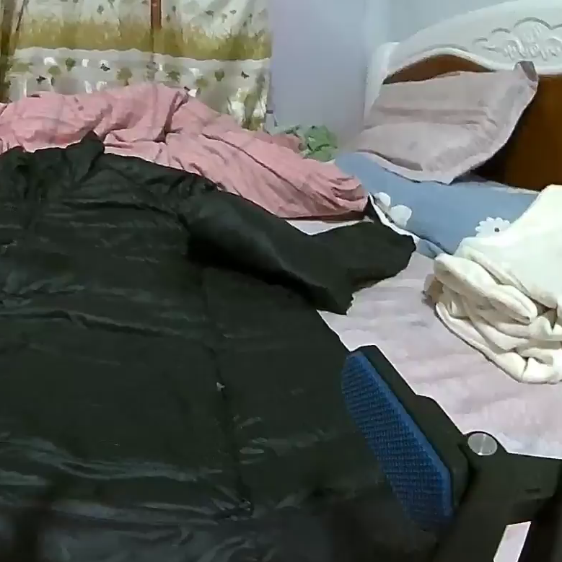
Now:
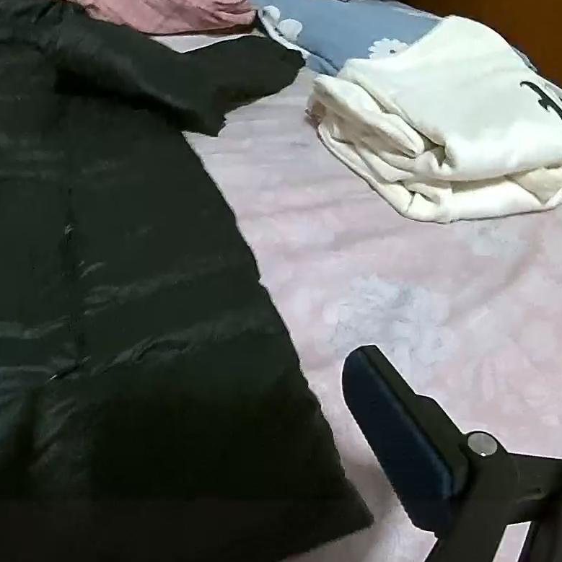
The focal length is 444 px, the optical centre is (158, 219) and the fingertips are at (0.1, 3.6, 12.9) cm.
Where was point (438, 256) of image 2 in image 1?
[553, 412]
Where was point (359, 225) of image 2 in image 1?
[481, 391]
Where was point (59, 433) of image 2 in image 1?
out of view
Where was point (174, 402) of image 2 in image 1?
[339, 540]
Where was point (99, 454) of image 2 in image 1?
out of view
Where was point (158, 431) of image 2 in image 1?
out of view
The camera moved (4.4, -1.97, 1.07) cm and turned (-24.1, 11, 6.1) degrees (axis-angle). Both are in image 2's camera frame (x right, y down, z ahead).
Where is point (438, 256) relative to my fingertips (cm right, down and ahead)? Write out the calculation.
In image 1: (553, 412)
Lens distortion: too large to triangulate
Depth ≈ 26.6 cm
Right of the camera ≈ 19.7 cm
Down from the camera ≈ 2.6 cm
From the fingertips = (right, down, depth) - fingertips = (19.7, 2.6, 26.6) - (0.1, 3.6, 12.9) = (19.6, -1.0, 13.7) cm
Between the fingers? no
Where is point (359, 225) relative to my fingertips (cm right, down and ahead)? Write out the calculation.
In image 1: (481, 391)
Lens distortion: too large to triangulate
Depth ≈ 29.9 cm
Right of the camera ≈ 14.6 cm
Down from the camera ≈ 0.5 cm
From the fingertips = (right, down, depth) - fingertips = (14.6, 0.5, 29.9) - (0.1, 3.6, 12.9) = (14.5, -3.1, 17.0) cm
Between the fingers? no
